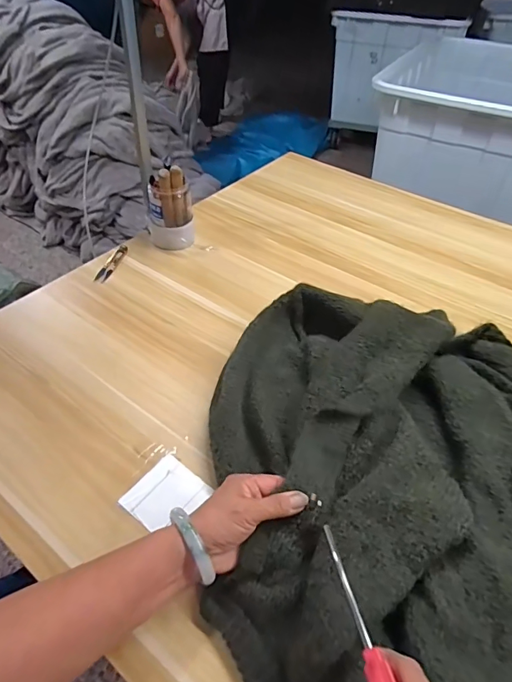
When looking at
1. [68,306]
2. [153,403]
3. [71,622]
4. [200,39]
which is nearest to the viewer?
[71,622]

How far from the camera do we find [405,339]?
22.44 inches

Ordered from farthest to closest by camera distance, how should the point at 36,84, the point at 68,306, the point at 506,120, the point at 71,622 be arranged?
1. the point at 36,84
2. the point at 506,120
3. the point at 68,306
4. the point at 71,622

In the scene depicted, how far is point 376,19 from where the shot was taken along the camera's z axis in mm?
2202

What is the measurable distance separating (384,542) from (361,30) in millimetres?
2599

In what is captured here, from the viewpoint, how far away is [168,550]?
0.38 meters

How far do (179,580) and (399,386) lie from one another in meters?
0.31

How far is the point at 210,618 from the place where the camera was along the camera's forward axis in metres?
0.40

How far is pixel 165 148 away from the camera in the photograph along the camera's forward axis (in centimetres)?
185.7

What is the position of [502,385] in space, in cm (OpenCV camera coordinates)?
(32.6, 5.8, 59.1)

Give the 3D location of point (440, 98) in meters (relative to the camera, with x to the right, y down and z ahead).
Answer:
(0.565, -0.746, 1.355)

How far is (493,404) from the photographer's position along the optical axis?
52.7cm

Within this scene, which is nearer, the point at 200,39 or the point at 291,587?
the point at 291,587

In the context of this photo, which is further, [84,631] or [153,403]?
[153,403]

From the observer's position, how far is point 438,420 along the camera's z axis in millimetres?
540

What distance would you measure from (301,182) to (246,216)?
19.3 cm

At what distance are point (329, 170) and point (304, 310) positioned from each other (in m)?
0.59

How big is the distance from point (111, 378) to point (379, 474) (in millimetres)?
364

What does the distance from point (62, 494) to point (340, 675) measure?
0.32 meters

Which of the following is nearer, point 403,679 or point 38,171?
point 403,679

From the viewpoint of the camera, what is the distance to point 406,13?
2.22 metres

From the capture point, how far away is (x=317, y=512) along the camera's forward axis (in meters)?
0.42

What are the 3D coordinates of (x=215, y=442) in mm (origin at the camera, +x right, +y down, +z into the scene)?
(-46, 115, 501)
